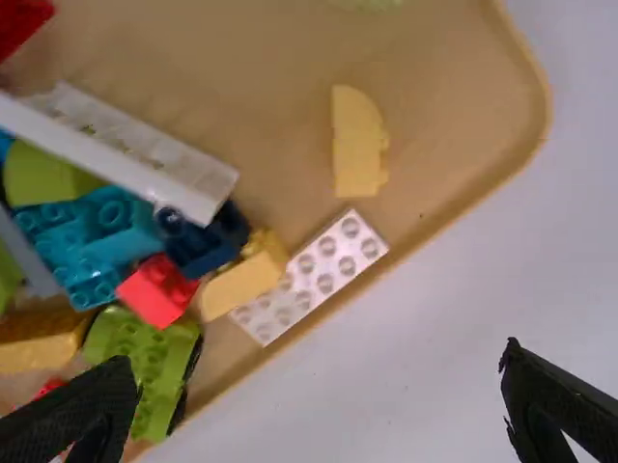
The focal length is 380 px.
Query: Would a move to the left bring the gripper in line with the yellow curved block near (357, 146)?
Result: no
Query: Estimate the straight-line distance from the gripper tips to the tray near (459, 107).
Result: 6.0 inches
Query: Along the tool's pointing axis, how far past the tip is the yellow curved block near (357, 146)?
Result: 3.8 inches
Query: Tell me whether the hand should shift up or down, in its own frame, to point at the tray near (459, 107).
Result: up
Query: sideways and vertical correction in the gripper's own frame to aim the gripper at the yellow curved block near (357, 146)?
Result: right: 0.7 inches; up: 1.4 inches
